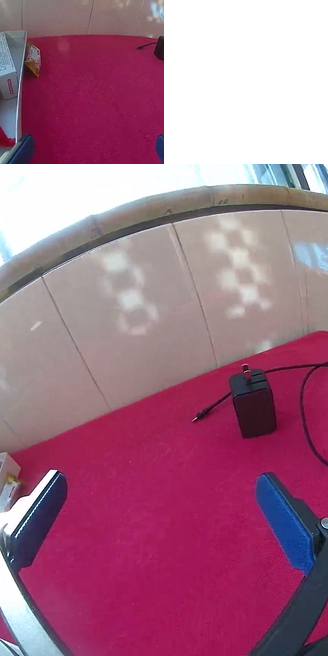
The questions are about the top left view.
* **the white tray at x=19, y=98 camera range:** 16.0 cm
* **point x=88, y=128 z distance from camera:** 18.6 cm
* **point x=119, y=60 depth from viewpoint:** 33.9 cm
